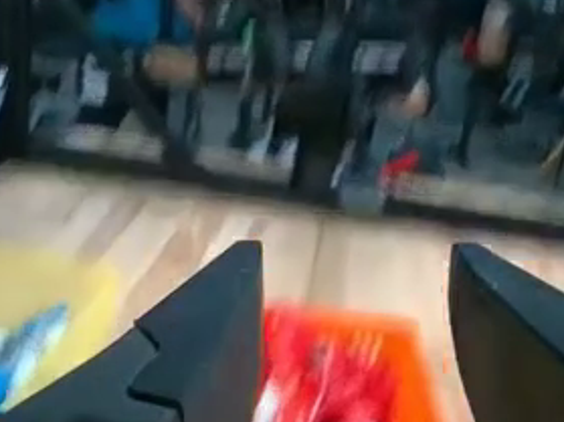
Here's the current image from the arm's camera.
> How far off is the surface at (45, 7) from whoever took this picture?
About 73.9 centimeters
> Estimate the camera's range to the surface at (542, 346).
About 7.4 centimeters
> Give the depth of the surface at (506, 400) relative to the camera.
About 8.5 centimeters
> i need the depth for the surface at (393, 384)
About 41.1 centimeters
